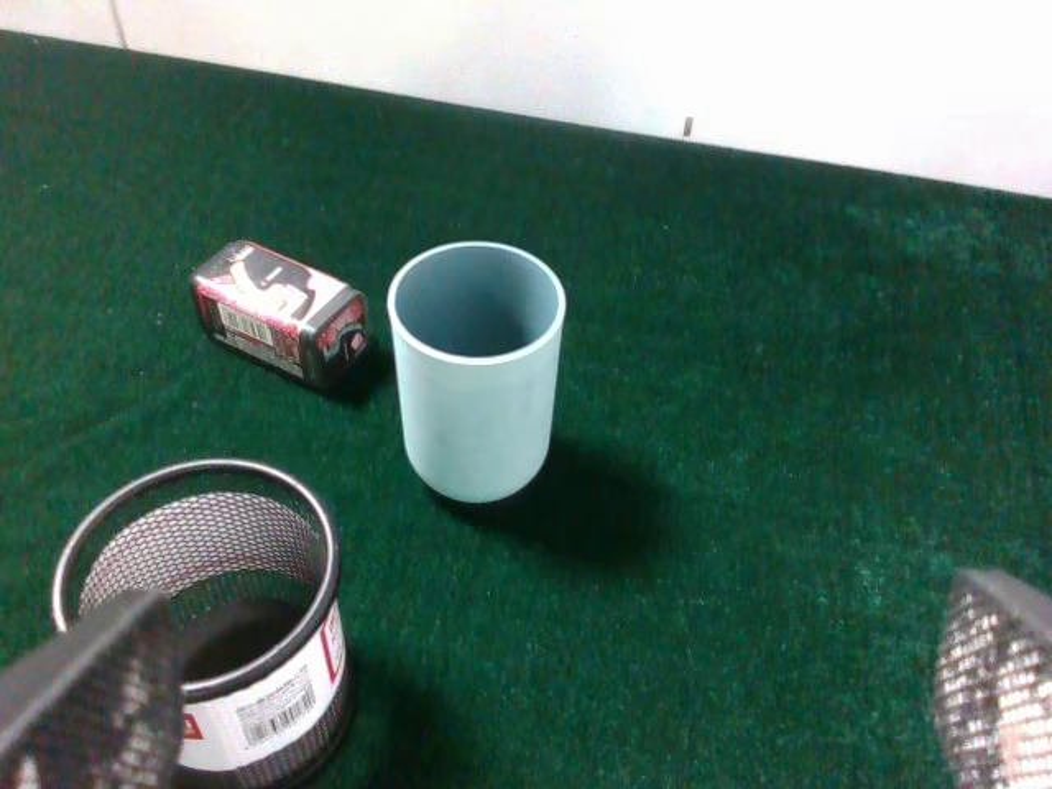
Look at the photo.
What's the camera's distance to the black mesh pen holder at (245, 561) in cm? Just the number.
38.8
